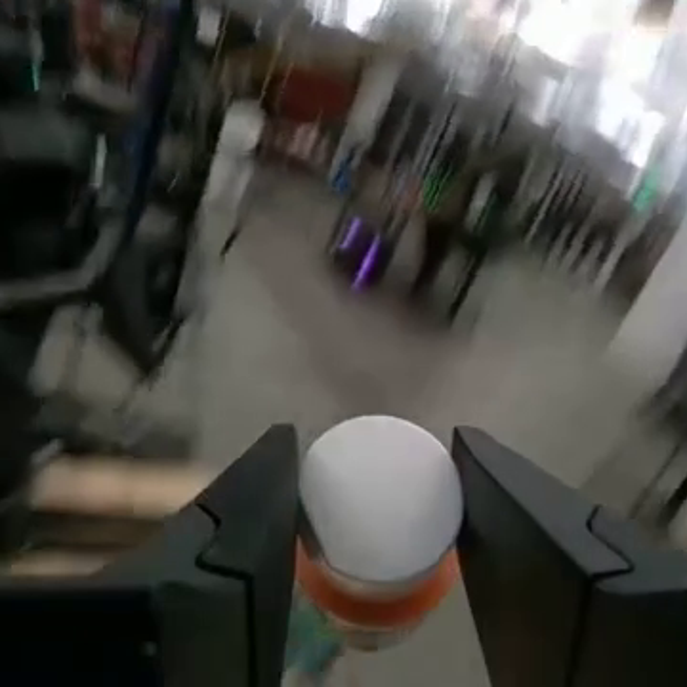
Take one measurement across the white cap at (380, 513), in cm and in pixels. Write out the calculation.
True size ≈ 2.5 cm
Edges: (380, 416), (380, 582)
Apparent size = 582 - 416 = 166 px
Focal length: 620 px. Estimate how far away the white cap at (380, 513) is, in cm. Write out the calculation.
Depth = focal length × true size / apparent size = 620 × 2.5 / 166 = 9.3 cm
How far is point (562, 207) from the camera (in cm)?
451.6
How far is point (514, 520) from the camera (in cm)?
7.5
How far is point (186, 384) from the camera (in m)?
3.069
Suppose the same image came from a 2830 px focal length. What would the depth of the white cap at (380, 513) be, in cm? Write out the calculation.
Depth = focal length × true size / apparent size = 2830 × 2.5 / 166 = 42.6 cm
